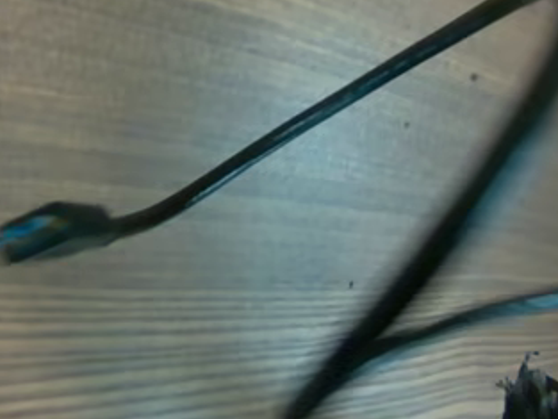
Operator: Out of the spot at (296, 179) and the spot at (72, 75), which one is the farther away?
Robot: The spot at (296, 179).
Operator: Compute the norm of the vector from the spot at (298, 357) to the spot at (487, 129).
Robot: The distance is about 179 mm.
Operator: distance camera the spot at (116, 302)
Robot: Roughly 250 mm.
Operator: Say how far the spot at (296, 179) is from the spot at (77, 218).
Robot: ~109 mm
Operator: Which is at a greater distance from the camera, the spot at (291, 73) or the spot at (77, 218)?
Robot: That would be the spot at (291, 73).
Operator: How far is the spot at (298, 357) from me, looking through this camera?
Robot: The depth is 328 mm.
Operator: Need depth of the spot at (487, 129) from the camera.
Robot: I'd say 361 mm.
